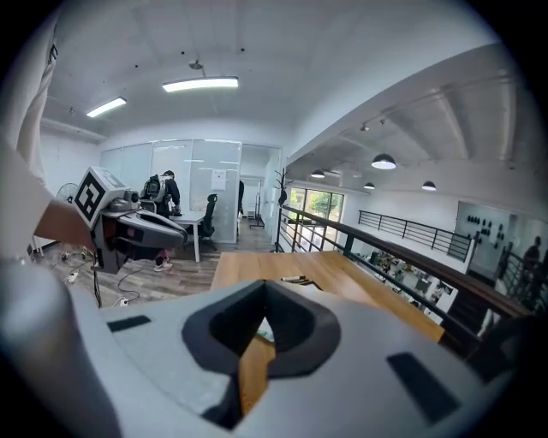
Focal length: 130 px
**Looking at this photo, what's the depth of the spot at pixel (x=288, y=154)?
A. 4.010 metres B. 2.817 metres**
B

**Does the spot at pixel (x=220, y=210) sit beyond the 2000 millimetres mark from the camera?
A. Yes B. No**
A

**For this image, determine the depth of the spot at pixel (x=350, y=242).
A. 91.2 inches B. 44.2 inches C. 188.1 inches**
B

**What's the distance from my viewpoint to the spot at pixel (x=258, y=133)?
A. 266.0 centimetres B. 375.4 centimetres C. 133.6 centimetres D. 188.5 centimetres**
A

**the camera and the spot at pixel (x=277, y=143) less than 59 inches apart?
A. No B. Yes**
A

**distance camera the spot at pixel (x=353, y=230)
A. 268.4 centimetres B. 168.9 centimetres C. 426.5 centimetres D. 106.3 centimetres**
D

